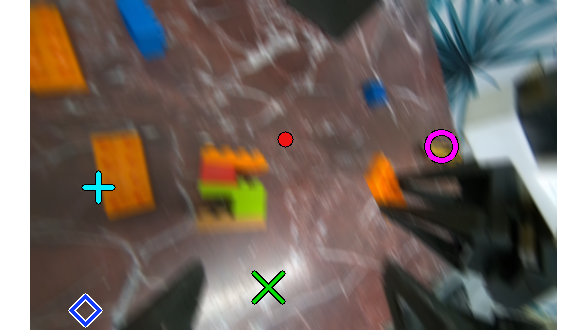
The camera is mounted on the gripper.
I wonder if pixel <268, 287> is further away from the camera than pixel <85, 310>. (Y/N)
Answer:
Y.
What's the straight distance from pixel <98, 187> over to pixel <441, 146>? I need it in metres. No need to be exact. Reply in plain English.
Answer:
The direct distance between pixel <98, 187> and pixel <441, 146> works out to 0.58 m.
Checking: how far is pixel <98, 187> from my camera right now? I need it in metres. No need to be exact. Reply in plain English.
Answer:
The camera is separated from pixel <98, 187> by 0.15 m.
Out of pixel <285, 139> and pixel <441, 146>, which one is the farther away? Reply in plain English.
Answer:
Checking pixel <285, 139> against pixel <441, 146>, the farther from the camera turns out to be pixel <441, 146>.
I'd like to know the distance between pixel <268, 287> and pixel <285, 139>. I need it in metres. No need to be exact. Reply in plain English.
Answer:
Pixel <285, 139> lies at a distance from pixel <268, 287> of about 0.17 m.
